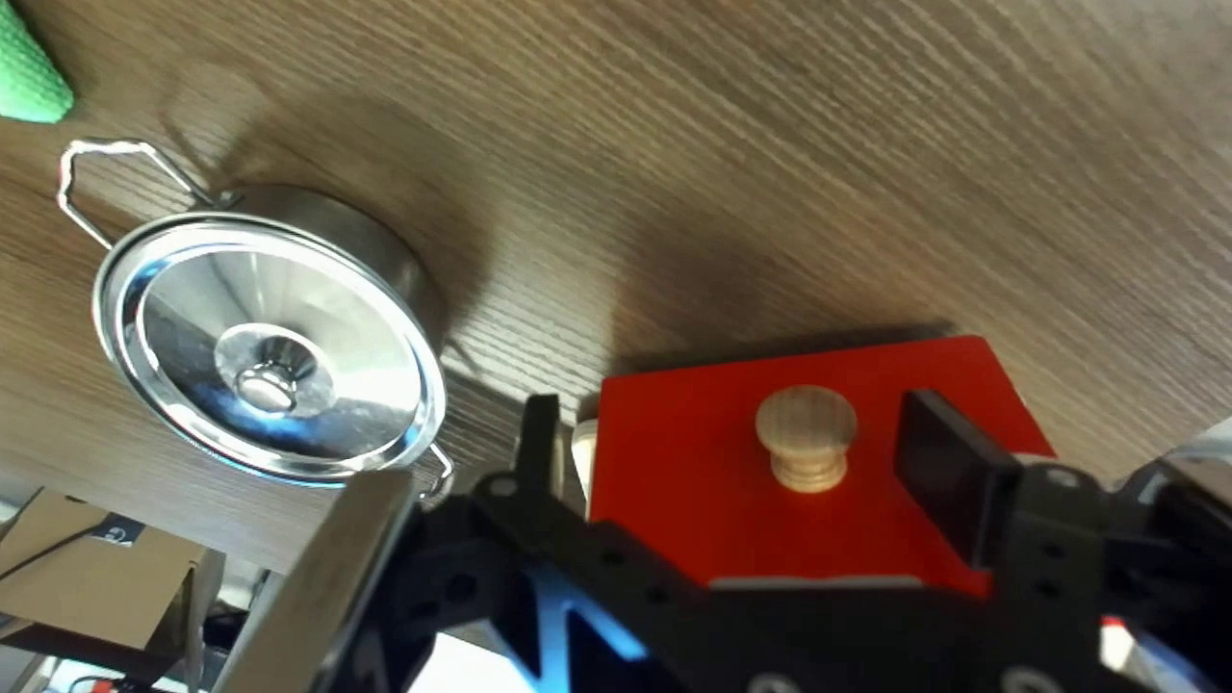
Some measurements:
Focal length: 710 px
Without touching the camera, which way should the shiny pot near 261,365 be moved sideways so that it's centred horizontally in the frame?
A: left
B: right
B
So if the round wooden knob near 807,423 were to go to where the shiny pot near 261,365 is, what's that move in the camera's left/right, up/down and forward/back?
A: left: 5.9 inches, up: 0.5 inches and forward: 1.1 inches
B: right: 5.9 inches, up: 0.5 inches and forward: 1.1 inches
A
Getting the shiny pot near 261,365 to the red drawer near 693,481 means moving it which way on screen, right or left?
A: right
B: left
A
Taking the shiny pot near 261,365 as the starting point, is the red drawer near 693,481 up or down in the frame?
A: up
B: down
B
Would you say the round wooden knob is wider than 2 inches?
A: Yes
B: No
B
